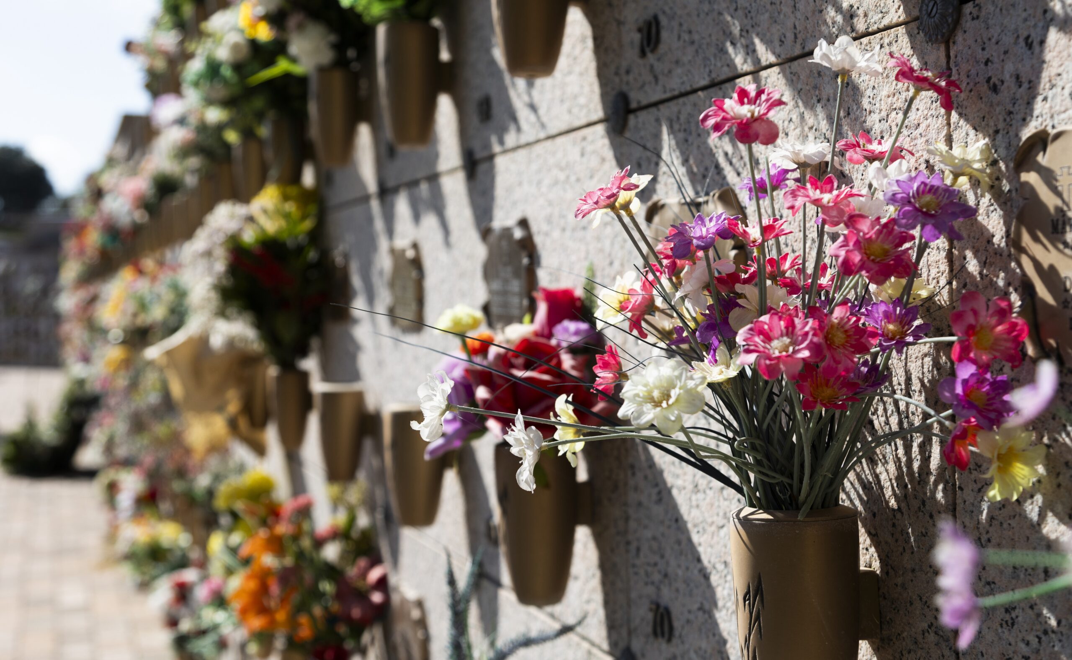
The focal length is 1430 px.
Operator: The bronze flower vase at pixel 540,524 less wide than 0.21 metres?
Robot: yes
Operator: Measure the straight-line distance from the bronze flower vase at pixel 540,524 to the purple daisy flower at pixel 927,204.
Robot: I'd say 0.641 metres.
Operator: In three-dimensional space, how far apart are the purple flower at pixel 957,583 and the pink flower at pixel 745,115?
Robot: About 0.362 metres apart.
